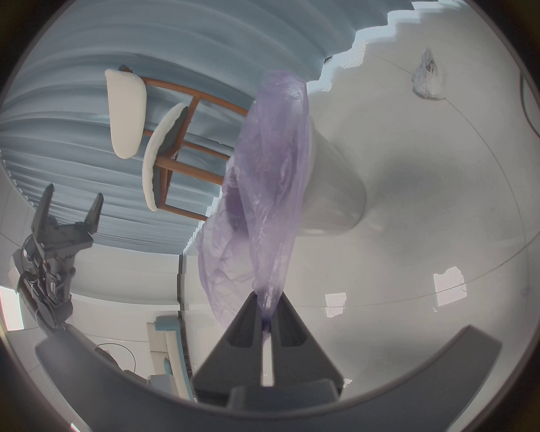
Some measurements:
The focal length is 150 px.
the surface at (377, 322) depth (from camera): 0.211 metres
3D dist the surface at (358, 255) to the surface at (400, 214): 0.122 metres
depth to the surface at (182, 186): 0.920 metres
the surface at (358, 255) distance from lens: 0.282 metres
